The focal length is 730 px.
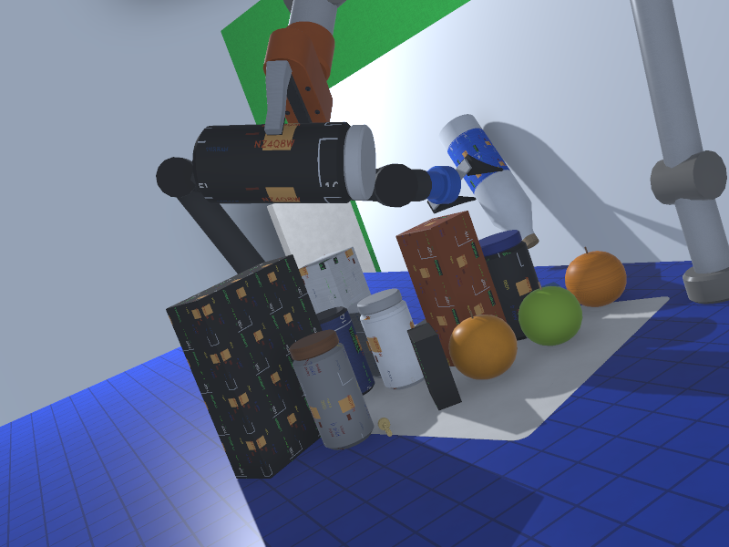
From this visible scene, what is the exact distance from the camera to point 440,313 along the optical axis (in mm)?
978

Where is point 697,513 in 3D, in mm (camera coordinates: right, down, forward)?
(231, 167, 507)

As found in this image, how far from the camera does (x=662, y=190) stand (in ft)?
2.901

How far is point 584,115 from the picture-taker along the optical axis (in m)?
1.313

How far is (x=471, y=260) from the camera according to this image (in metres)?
0.969

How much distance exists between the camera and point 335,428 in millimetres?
842

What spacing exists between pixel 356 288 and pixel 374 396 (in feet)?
0.933

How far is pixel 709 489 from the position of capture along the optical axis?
529 mm

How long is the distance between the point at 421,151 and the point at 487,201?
400 millimetres

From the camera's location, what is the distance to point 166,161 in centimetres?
138.3

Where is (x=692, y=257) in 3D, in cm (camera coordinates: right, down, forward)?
(40.2, -2.0, 89.6)

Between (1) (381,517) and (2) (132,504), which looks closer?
(1) (381,517)

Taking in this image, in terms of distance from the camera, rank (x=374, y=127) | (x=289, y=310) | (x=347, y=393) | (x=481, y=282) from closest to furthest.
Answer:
(x=347, y=393) → (x=289, y=310) → (x=481, y=282) → (x=374, y=127)

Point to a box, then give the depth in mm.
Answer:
(434, 366), 854 mm

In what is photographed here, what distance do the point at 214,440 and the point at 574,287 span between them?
0.558 metres

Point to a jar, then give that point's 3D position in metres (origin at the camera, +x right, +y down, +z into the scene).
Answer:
(331, 390), at (-0.038, 0.134, 0.834)

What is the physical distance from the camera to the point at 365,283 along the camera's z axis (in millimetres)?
1271

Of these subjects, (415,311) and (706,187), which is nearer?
(706,187)

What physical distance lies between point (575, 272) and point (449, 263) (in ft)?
0.619
